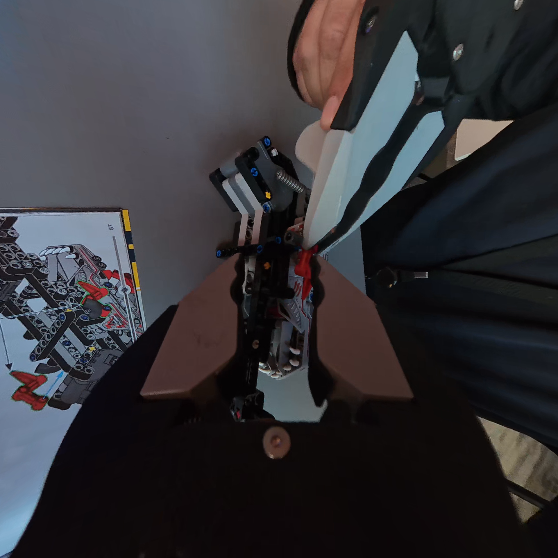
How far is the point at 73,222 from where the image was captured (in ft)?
0.490

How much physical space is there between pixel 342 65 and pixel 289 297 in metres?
0.126

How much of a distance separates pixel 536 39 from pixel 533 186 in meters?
0.135

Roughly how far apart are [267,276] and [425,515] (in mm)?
125

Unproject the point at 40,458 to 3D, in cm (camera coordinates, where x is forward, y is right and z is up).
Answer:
(13.0, -13.2, -10.0)

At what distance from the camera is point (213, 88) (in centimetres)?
19.7

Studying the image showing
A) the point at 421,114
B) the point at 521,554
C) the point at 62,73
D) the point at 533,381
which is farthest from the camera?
the point at 533,381

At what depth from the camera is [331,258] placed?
26.5 centimetres

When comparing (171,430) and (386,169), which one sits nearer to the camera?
(171,430)

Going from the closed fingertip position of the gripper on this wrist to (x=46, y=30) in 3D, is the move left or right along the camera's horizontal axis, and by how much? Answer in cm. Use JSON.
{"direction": "left", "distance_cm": 14.2}

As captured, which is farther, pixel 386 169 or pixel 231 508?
pixel 386 169

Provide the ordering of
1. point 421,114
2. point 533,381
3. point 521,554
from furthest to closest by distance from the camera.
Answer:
point 533,381 > point 421,114 > point 521,554

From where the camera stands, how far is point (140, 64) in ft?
0.555

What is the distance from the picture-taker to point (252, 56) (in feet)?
0.707

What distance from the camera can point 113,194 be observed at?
0.161 metres

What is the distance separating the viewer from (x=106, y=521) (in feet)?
0.131

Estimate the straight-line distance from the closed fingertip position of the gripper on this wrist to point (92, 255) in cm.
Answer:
12.3

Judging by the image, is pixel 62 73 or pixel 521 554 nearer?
pixel 521 554

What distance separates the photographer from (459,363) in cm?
27.6

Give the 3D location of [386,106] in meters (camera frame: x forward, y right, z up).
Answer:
(0.109, 0.050, 0.080)

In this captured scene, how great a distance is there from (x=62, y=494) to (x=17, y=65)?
22.0 centimetres

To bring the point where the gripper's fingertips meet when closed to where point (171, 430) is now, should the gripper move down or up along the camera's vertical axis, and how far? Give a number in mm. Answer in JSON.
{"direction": "down", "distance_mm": 49}

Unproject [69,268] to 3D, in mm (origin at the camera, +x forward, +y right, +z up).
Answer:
(148, -133, 7)

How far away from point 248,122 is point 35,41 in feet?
0.457

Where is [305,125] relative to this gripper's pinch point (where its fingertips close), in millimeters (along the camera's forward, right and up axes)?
(94, 28, 147)

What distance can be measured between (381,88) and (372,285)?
272 mm

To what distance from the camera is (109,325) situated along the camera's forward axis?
0.158m
